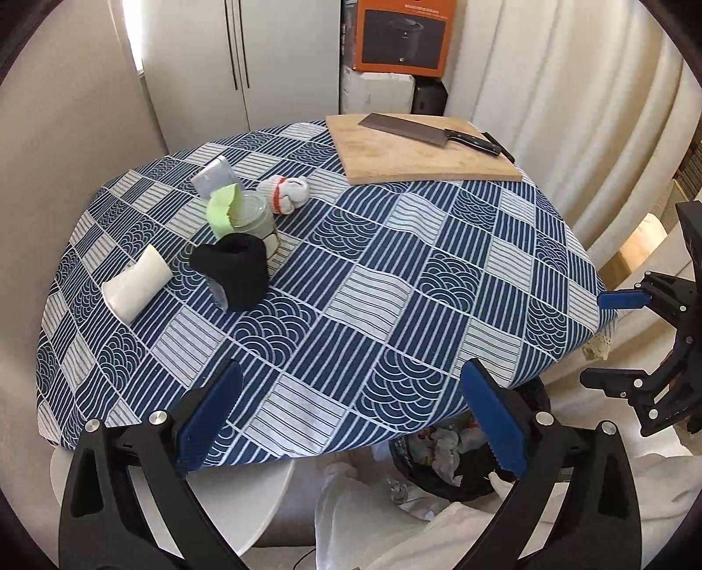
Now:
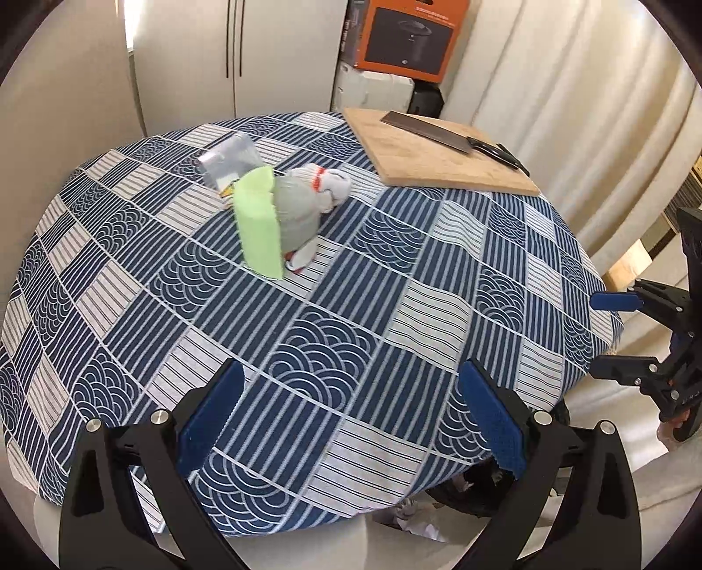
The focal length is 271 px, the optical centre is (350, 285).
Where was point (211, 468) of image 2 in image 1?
hidden
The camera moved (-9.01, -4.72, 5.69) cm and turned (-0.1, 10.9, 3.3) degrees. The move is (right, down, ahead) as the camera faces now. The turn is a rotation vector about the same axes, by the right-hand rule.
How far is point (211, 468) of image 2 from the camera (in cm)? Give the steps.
In image 1: hidden, so can't triangulate
Depth ≈ 15.3 cm
